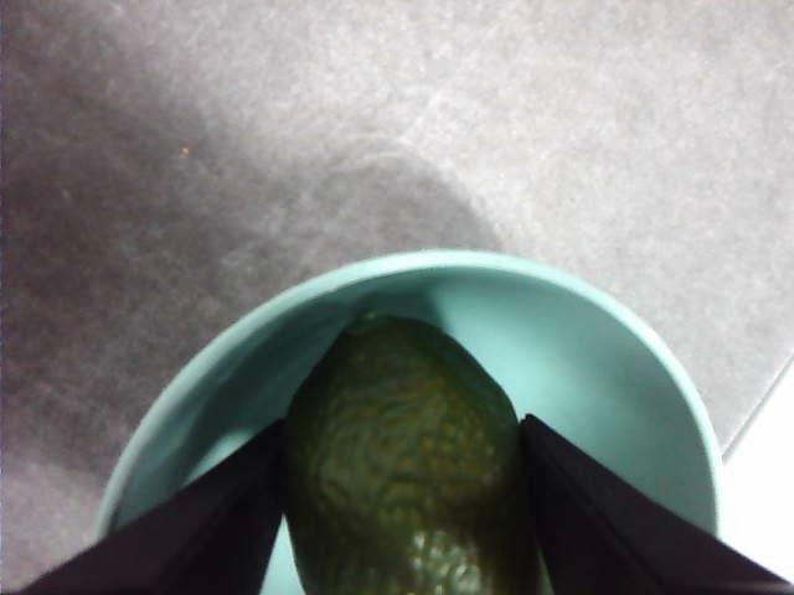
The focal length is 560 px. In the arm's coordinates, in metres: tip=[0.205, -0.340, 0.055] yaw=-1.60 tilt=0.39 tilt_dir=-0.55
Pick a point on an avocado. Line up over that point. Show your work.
Avocado: pixel (405, 464)
Spot straight below the gripper: (410, 433)
Error right in the picture ~ -0.008 m
Error up in the picture ~ 0.004 m
Picture right, in the arm's axes = (cos(yaw), sin(yaw)) = (cos(-1.60), sin(-1.60)) = (-0.029, -1.000)
Picture up, in the arm's axes = (-sin(yaw), cos(yaw)) = (1.000, -0.029)
Move = error right * picture right + error up * picture up = -0.008 * (-0.029, -1.000) + 0.004 * (1.000, -0.029) = (0.004, 0.008) m
New position = tip + move = (0.205, -0.340) + (0.004, 0.008) = (0.209, -0.332) m
Length of the move = sqrt(0.004**2 + 0.008**2) = 0.009 m
Lined up before moving (within 0.02 m)? 0.009 < 0.02, so yes
